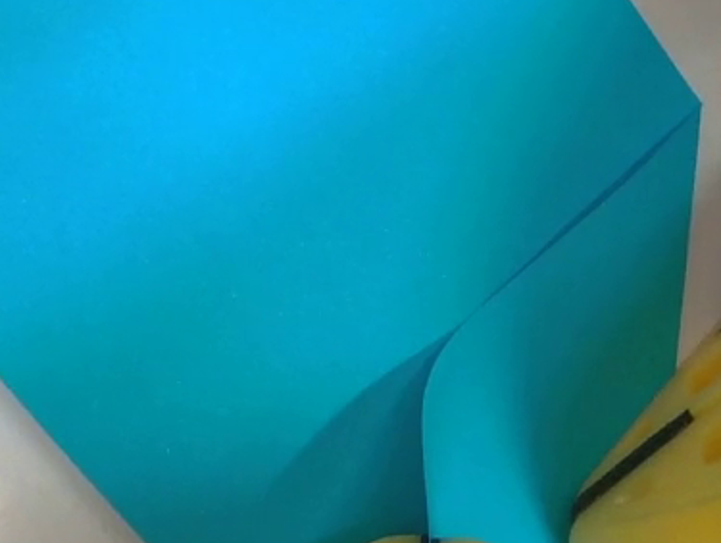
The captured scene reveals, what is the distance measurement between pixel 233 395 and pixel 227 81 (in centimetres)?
3.8

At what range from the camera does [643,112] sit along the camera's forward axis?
0.111 metres

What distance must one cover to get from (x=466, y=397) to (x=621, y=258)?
0.103 ft

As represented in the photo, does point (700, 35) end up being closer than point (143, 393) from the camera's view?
No

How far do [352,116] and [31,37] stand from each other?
0.123 ft

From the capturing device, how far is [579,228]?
106mm

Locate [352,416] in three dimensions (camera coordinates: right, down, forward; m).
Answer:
(-0.001, 0.018, 0.095)

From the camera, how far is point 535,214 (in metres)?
0.104

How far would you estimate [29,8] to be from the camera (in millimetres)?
89

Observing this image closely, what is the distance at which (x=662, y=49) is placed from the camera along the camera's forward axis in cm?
11.3

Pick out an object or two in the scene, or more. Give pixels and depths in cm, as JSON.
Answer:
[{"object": "paper", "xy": [250, 122], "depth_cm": 9.5}]

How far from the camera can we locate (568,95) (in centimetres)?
10.8

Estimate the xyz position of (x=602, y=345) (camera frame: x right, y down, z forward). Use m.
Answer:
(0.035, 0.011, 0.106)

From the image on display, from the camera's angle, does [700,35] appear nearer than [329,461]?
No

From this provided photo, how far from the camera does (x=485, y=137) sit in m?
0.103

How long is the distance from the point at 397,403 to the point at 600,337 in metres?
0.032

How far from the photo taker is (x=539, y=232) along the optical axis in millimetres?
104
